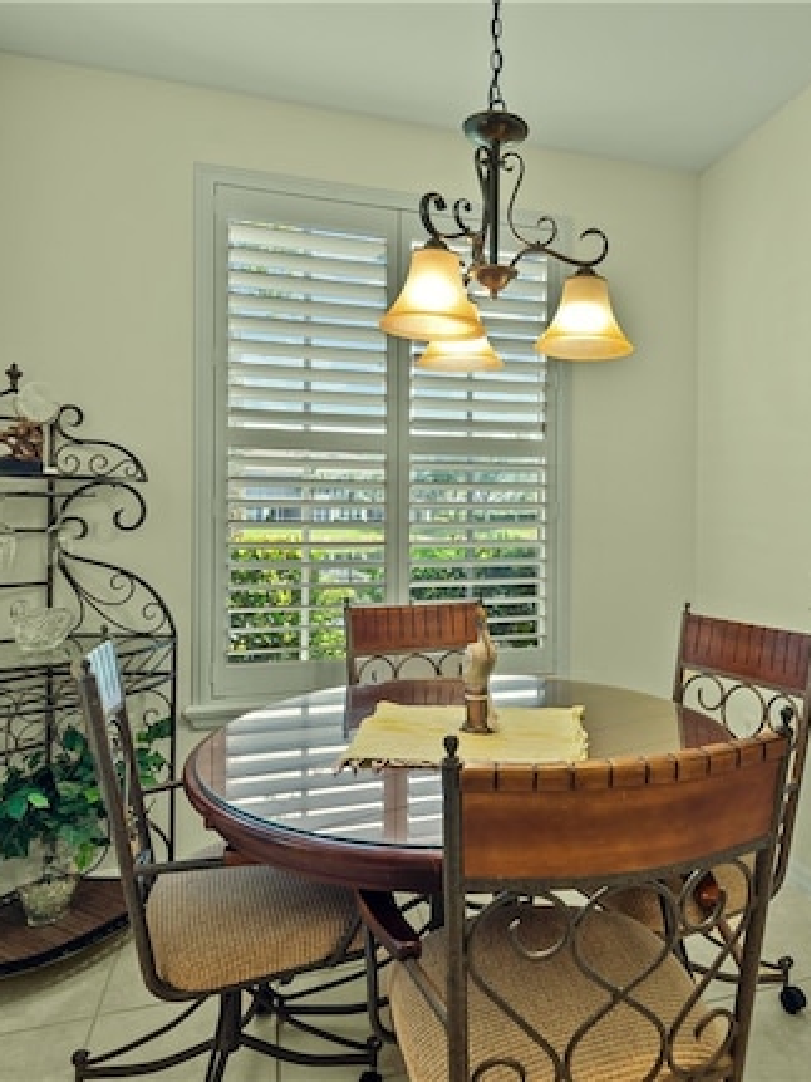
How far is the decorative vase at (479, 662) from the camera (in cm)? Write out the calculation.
Edge pixels: (481, 608), (474, 733)
True size ≈ 28.6 cm
Size in the image = √((481 − 474)² + (733 − 608)²) = 125 px
Focal length ≈ 790 px
Distance from the camera = focal length × true size / size in the image = 790 × 28.6 / 125 = 180.8 cm
